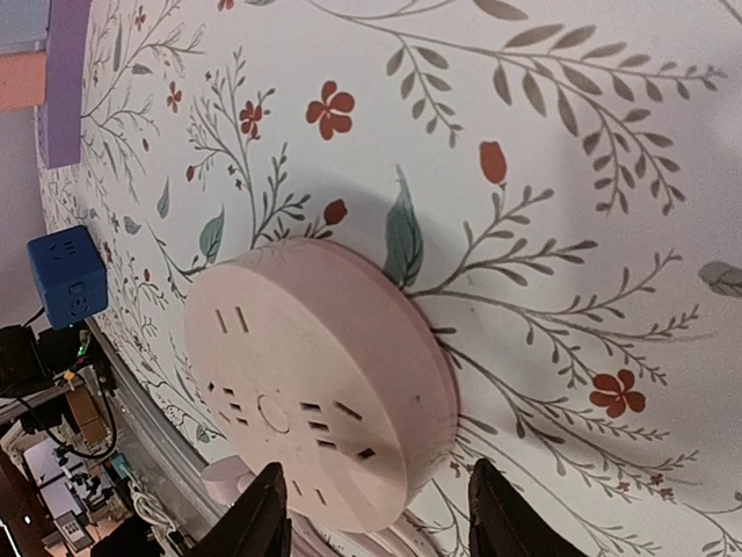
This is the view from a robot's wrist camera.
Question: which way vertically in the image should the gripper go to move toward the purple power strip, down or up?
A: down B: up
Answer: B

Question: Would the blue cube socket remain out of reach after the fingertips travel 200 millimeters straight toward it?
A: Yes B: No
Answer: A

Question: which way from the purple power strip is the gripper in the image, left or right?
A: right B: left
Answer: A

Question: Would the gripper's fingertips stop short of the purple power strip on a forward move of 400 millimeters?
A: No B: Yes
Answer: A

